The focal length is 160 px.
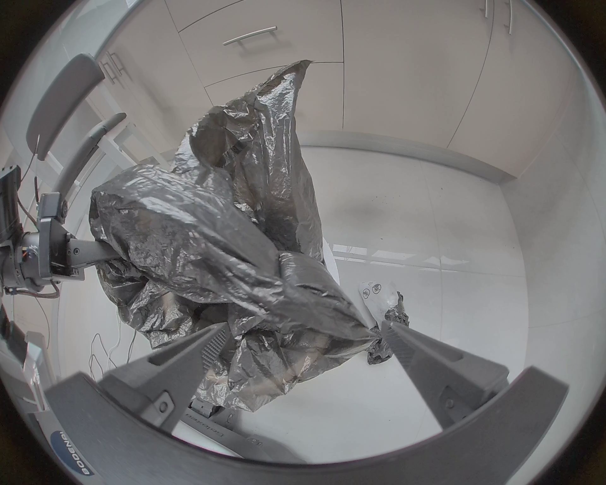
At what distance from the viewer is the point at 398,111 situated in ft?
1.164

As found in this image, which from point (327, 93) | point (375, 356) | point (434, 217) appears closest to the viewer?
point (375, 356)

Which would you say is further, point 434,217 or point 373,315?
point 434,217

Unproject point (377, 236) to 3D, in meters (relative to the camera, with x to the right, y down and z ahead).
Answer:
(0.211, -0.017, 0.439)

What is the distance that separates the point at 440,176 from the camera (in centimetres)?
49.4

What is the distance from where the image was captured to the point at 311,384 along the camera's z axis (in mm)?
315

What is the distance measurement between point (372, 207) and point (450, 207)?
0.300 metres

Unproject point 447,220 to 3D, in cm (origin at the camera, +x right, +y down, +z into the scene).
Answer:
(47.8, -7.3, 42.5)

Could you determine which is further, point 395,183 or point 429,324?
point 395,183

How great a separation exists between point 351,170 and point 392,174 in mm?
153

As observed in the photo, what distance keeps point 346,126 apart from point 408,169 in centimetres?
28.6

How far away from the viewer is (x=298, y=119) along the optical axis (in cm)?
46.7

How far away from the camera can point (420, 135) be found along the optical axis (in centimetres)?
39.8

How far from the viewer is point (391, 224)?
447mm

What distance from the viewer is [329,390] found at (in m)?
0.303

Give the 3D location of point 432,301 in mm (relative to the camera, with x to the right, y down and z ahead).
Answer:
(345, 157, 349)

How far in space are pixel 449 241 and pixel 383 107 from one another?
45.0cm

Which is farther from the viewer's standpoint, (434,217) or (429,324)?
(434,217)

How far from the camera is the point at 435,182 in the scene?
1.592 feet

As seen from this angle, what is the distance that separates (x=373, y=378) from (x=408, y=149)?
751mm

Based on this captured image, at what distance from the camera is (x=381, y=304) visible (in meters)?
0.311

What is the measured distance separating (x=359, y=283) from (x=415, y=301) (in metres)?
0.160

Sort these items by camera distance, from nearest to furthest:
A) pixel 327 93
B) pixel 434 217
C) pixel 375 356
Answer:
1. pixel 375 356
2. pixel 327 93
3. pixel 434 217
